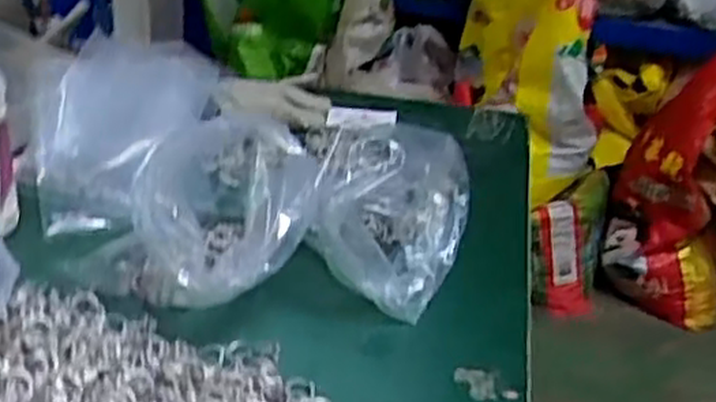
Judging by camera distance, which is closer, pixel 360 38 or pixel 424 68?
pixel 360 38

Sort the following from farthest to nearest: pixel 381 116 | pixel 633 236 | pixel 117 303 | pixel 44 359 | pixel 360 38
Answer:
pixel 633 236, pixel 360 38, pixel 381 116, pixel 117 303, pixel 44 359

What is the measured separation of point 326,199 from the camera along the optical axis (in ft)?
2.111

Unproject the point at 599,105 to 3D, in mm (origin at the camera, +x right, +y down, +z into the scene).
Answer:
(518, -205, 1907)

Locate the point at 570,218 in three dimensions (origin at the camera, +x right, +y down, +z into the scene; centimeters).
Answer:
(44.7, 3.7, 187.2)

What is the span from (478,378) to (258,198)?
0.221 meters

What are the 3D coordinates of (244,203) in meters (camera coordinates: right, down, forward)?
(-0.095, 0.002, 0.744)

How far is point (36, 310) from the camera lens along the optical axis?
0.539 m

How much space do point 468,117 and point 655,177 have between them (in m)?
0.951

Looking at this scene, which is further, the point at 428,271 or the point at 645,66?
the point at 645,66

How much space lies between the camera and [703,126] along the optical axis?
1.691 metres

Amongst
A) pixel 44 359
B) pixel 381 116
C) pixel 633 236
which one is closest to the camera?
pixel 44 359

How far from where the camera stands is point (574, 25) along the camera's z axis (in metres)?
1.723

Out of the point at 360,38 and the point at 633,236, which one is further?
the point at 633,236

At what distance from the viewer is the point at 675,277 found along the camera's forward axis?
1.902m

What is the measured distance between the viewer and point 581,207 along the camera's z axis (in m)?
1.883

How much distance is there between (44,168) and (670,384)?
52.65 inches

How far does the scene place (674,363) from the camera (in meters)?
1.783

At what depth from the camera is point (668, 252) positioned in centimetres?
188.4

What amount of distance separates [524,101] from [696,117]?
0.325 meters

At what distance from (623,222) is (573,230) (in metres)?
0.104

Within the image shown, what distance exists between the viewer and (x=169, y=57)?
91.6 centimetres

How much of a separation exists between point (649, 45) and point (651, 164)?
267 millimetres
